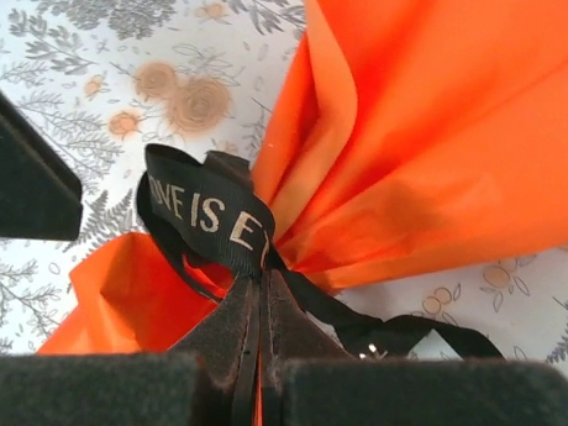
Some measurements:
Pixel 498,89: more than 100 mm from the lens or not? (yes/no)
Yes

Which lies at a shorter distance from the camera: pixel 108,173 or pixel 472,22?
pixel 472,22

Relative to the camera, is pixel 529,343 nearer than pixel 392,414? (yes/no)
No

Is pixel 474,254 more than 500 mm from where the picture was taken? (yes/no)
No

